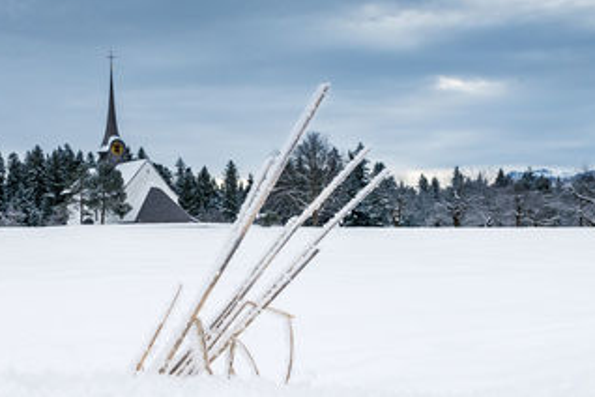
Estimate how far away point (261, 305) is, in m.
1.26
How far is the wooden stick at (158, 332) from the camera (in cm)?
134.8
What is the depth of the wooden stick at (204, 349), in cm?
114.9
